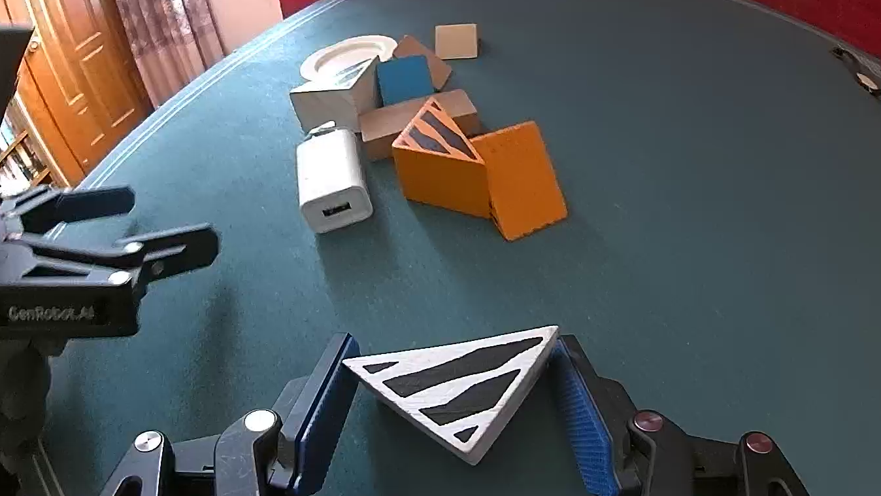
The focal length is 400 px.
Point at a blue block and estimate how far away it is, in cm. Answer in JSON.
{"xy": [402, 77], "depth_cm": 21.9}
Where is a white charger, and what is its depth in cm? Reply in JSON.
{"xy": [332, 190], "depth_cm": 15.9}
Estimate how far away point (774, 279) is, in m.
0.128
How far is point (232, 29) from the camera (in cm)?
154.4
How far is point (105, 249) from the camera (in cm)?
10.5
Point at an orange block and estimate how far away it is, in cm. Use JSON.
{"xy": [521, 178], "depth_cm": 15.9}
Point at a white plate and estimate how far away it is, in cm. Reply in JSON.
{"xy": [325, 63], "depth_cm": 25.1}
